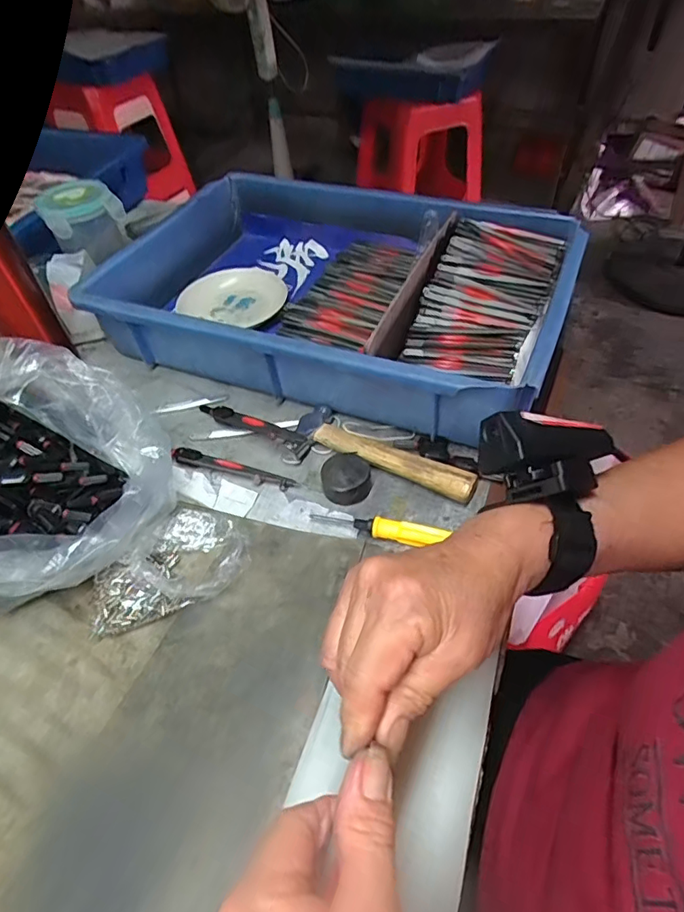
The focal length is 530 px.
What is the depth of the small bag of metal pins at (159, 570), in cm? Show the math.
Edge pixels: (94, 632), (233, 521)
Physical span across the view ≈ 12.5 cm
Span in pixels = √((233 - 94)² + (632 - 521)²) = 178 px
Distance from the camera = focal length · physical span / span in pixels = 530 · 12.5 / 178 = 37.2 cm
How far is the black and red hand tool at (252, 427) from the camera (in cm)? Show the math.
Edge pixels: (203, 405), (308, 453)
Physical span across the view ≈ 10.0 cm
Span in pixels = √((308 - 203)² + (453 - 405)²) = 115 px
Distance from the camera = focal length · physical span / span in pixels = 530 · 10.0 / 115 = 46.1 cm
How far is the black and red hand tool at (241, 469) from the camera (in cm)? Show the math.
Edge pixels: (171, 453), (296, 483)
Physical span across the view ≈ 10.8 cm
Span in pixels = √((296 - 171)² + (483 - 453)²) = 129 px
Distance from the camera = focal length · physical span / span in pixels = 530 · 10.8 / 129 = 44.4 cm
